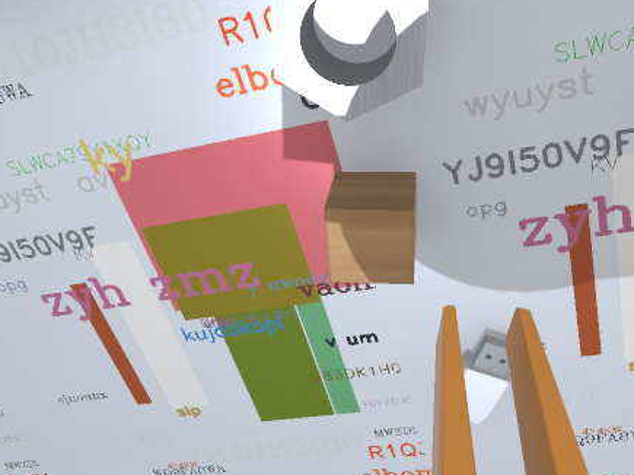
The photo places the block located at <370, 228> at a depth of 17.4 centimetres.
The distance from the camera to the plug located at <486, 376> minus the distance to point <298, 89> comes out to 5.7 centimetres.
Of the nut located at <334, 73> and point <365, 420>, the camera is farther from point <365, 420>.
Between point <423, 152> and point <31, 232>, the one lying at greater depth is point <31, 232>.
From where the picture was taken, point <518, 303> is about 21.0 centimetres away.
The photo places point <220, 217> at a depth of 21.1 centimetres.
